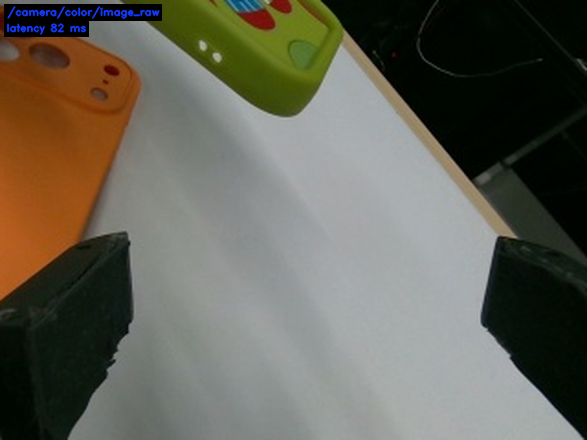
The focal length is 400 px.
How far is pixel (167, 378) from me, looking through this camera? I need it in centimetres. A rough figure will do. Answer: Approx. 15 cm
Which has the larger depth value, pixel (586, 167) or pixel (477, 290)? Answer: Pixel (586, 167)
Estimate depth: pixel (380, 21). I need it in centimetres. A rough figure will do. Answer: Approx. 151 cm
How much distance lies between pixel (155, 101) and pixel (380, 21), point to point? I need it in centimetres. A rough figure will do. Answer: Approx. 151 cm
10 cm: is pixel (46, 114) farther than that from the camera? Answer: Yes
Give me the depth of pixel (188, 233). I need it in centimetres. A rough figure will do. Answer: Approx. 19 cm
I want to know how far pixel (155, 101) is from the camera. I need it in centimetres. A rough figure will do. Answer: Approx. 22 cm
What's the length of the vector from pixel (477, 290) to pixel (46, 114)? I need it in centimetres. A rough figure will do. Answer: Approx. 30 cm
